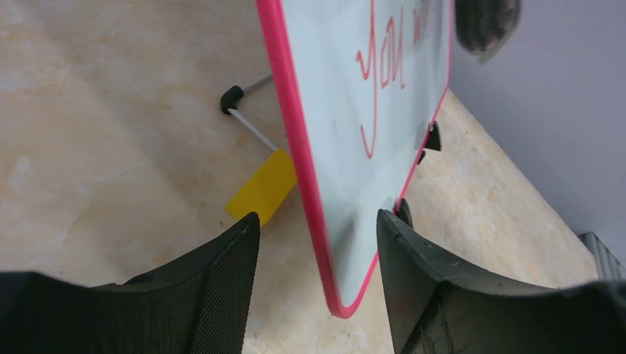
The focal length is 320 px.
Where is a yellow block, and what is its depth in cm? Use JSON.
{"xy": [259, 198], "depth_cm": 19.3}
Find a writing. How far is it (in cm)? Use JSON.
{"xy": [383, 74], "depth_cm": 17.8}
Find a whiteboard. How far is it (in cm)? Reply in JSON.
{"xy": [359, 51], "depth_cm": 14.4}
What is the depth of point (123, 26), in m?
0.222
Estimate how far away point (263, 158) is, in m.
0.238
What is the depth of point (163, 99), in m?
0.213
